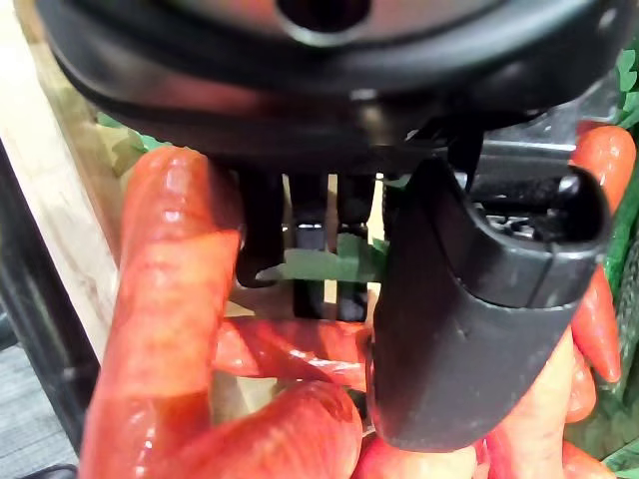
point 29,95 depth (from camera) (cm) = 8.1
direct distance point 187,265–point 29,95 (cm) = 7.3
est. distance point 318,31 to point 178,238 (cm) = 4.6
camera depth of point 178,238 (cm) = 6.3
